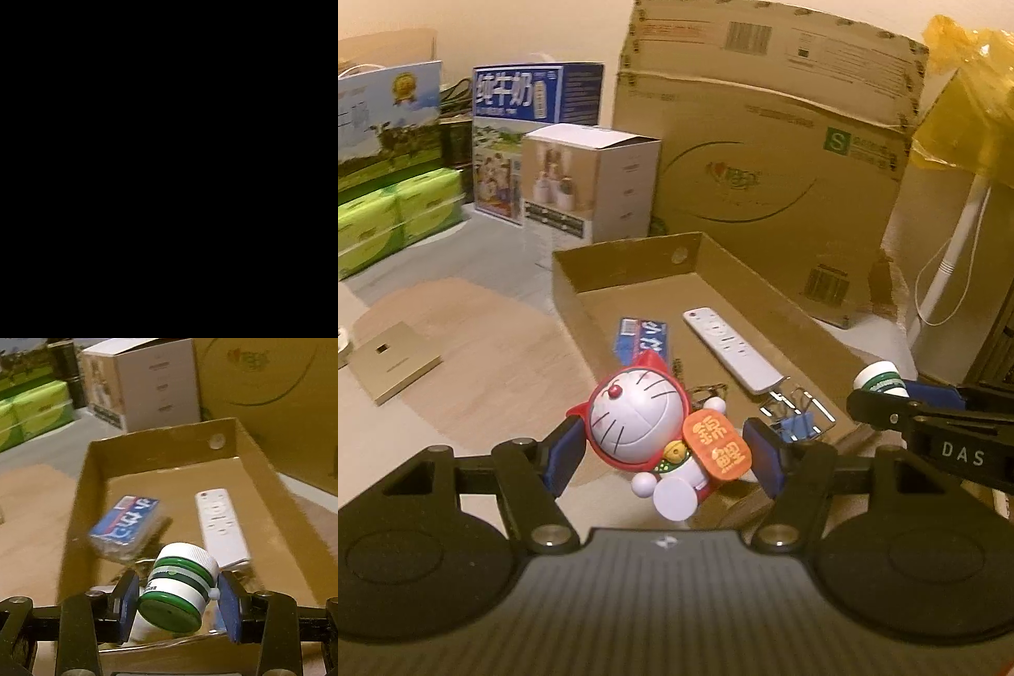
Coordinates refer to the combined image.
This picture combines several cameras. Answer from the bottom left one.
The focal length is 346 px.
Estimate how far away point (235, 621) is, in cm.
9.9
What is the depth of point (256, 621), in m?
0.093
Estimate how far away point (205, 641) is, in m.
0.201
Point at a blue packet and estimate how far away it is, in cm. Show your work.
Pixel: (126, 520)
Endpoints: (103, 557), (151, 498)
Span in the image = sqrt((151 - 103)**2 + (557 - 498)**2) = 76 px
True span ~ 8.5 cm
Distance = focal length * true span / span in the image = 346 * 8.5 / 76 = 38.7 cm
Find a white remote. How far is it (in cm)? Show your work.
Pixel: (221, 528)
Endpoints: (201, 534), (238, 521)
Span in the image = sqrt((238 - 201)**2 + (534 - 521)**2) = 39 px
True span ~ 4.1 cm
Distance = focal length * true span / span in the image = 346 * 4.1 / 39 = 36.4 cm
